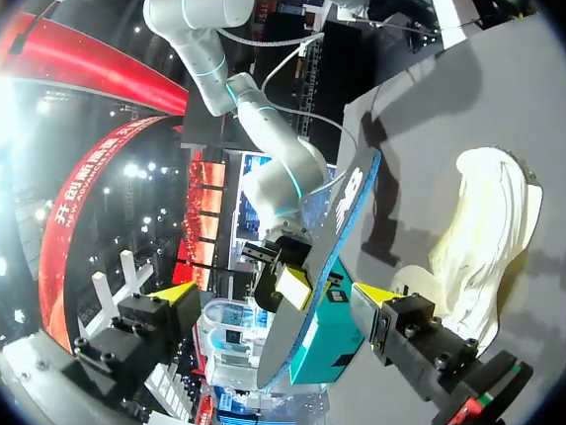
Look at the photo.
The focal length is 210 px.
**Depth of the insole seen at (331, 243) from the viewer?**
roughly 16.0 cm

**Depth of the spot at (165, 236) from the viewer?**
roughly 591.4 cm

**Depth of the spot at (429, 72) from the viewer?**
roughly 28.1 cm

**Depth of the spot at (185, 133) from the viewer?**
roughly 206.5 cm

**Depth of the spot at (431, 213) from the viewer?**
roughly 30.5 cm

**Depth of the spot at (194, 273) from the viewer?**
roughly 612.0 cm

